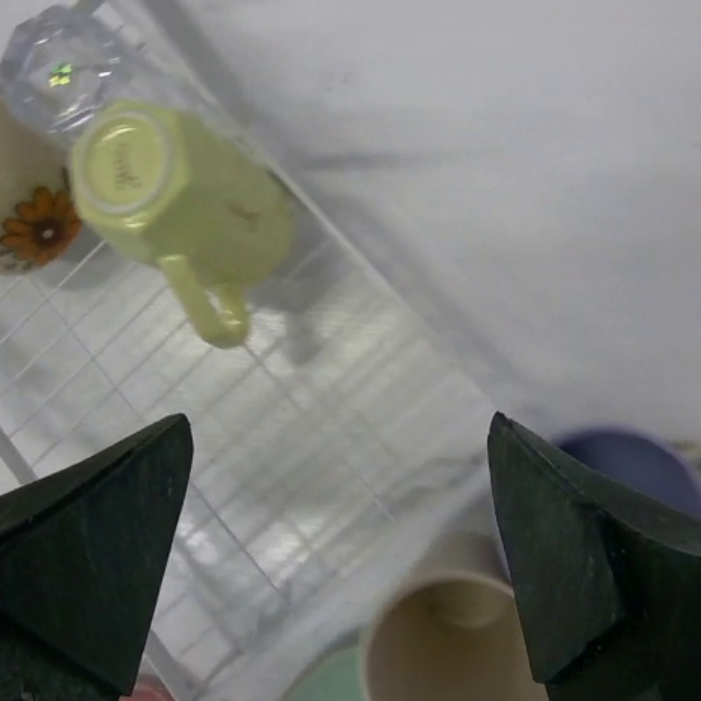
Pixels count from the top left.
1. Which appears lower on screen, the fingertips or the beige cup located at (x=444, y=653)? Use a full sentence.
The beige cup located at (x=444, y=653) is lower in the photo.
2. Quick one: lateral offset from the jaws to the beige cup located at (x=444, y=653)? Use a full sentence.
The lateral shift required before the jaws line up with the beige cup located at (x=444, y=653) is 5.2cm right.
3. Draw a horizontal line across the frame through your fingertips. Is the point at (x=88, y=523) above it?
No.
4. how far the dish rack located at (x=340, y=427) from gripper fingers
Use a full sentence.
Right now, the dish rack is 24.7cm from the gripper tips.
